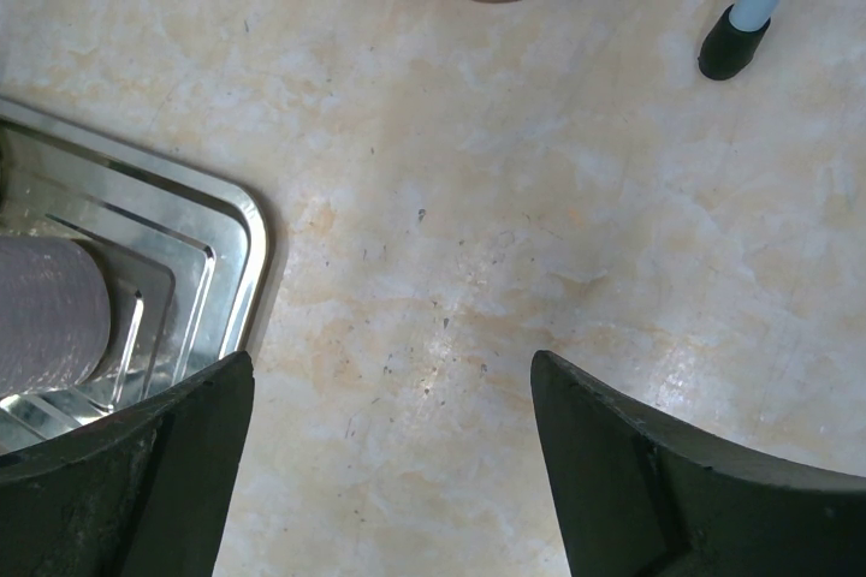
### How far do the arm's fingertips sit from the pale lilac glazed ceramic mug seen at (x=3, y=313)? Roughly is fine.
approx 10 inches

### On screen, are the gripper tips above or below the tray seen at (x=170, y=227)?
below

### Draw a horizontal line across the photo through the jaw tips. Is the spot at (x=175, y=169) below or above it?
above

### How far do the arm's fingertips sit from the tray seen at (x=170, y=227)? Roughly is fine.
approx 9 inches

